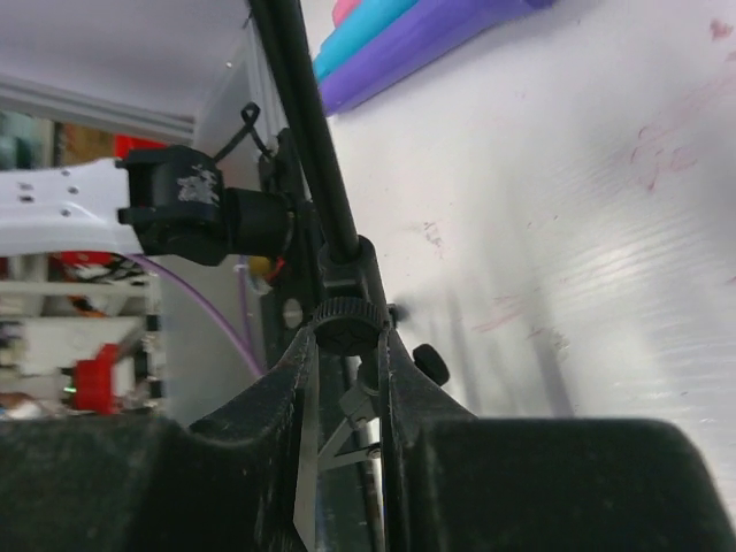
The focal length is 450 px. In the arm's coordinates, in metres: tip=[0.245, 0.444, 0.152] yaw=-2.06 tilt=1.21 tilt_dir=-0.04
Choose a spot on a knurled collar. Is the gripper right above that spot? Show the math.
Knurled collar: at (347, 322)
Going straight down, the gripper lands at: (555, 335)
Offset right in the picture ≈ 0.011 m, after correcting for the viewing angle (in raw pixels, the point is left of the landing spot)
Offset up in the picture ≈ 0.005 m
Picture right, in the arm's axes = (cos(yaw), sin(yaw)) = (cos(-2.06), sin(-2.06)) = (-0.470, -0.883)
Picture up, in the arm's axes = (-sin(yaw), cos(yaw)) = (0.883, -0.470)
Move = offset right × picture right + offset up × picture up = 0.011 × (-0.470, -0.883) + 0.005 × (0.883, -0.470) = (-0.001, -0.012) m
Target = tip + move = (0.245, 0.444) + (-0.001, -0.012) = (0.244, 0.432) m
Distance to move = √((-0.001)² + (-0.012)²) = 0.012 m
Lined up (within 0.02 m)? 0.012 < 0.02, so yes
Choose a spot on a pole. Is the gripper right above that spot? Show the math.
Pole: at (301, 109)
Going straight down, the gripper lands at: (555, 335)
Offset right in the picture ≈ 0.035 m, after correcting for the viewing angle (in raw pixels, the point is left of the landing spot)
Offset up in the picture ≈ 0.051 m
Picture right, in the arm's axes = (cos(yaw), sin(yaw)) = (cos(-2.06), sin(-2.06)) = (-0.470, -0.883)
Picture up, in the arm's axes = (-sin(yaw), cos(yaw)) = (0.883, -0.470)
Move = offset right × picture right + offset up × picture up = 0.035 × (-0.470, -0.883) + 0.051 × (0.883, -0.470) = (0.029, -0.055) m
Target = tip + move = (0.245, 0.444) + (0.029, -0.055) = (0.274, 0.389) m
Distance to move = √(0.029² + (-0.055)²) = 0.062 m
Lined up (within 0.02 m)? 0.062 ≥ 0.02, so no
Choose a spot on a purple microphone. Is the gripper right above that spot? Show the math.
Purple microphone: at (443, 39)
Going straight down, the gripper lands at: (555, 335)
Offset right in the picture ≈ -0.044 m
Offset up in the picture ≈ 0.181 m
Picture right, in the arm's axes = (cos(yaw), sin(yaw)) = (cos(-2.06), sin(-2.06)) = (-0.470, -0.883)
Picture up, in the arm's axes = (-sin(yaw), cos(yaw)) = (0.883, -0.470)
Move = offset right × picture right + offset up × picture up = -0.044 × (-0.470, -0.883) + 0.181 × (0.883, -0.470) = (0.181, -0.046) m
Target = tip + move = (0.245, 0.444) + (0.181, -0.046) = (0.426, 0.398) m
Distance to move = √(0.181² + (-0.046)²) = 0.187 m
Lined up (within 0.02 m)? 0.187 ≥ 0.02, so no
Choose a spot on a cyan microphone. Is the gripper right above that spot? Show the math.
Cyan microphone: at (357, 32)
Going straight down, the gripper lands at: (555, 335)
Offset right in the picture ≈ -0.119 m
Offset up in the picture ≈ 0.223 m
Picture right, in the arm's axes = (cos(yaw), sin(yaw)) = (cos(-2.06), sin(-2.06)) = (-0.470, -0.883)
Picture up, in the arm's axes = (-sin(yaw), cos(yaw)) = (0.883, -0.470)
Move = offset right × picture right + offset up × picture up = -0.119 × (-0.470, -0.883) + 0.223 × (0.883, -0.470) = (0.253, 0.000) m
Target = tip + move = (0.245, 0.444) + (0.253, 0.000) = (0.498, 0.444) m
Distance to move = √(0.253² + 0.000²) = 0.253 m
Lined up (within 0.02 m)? 0.253 ≥ 0.02, so no
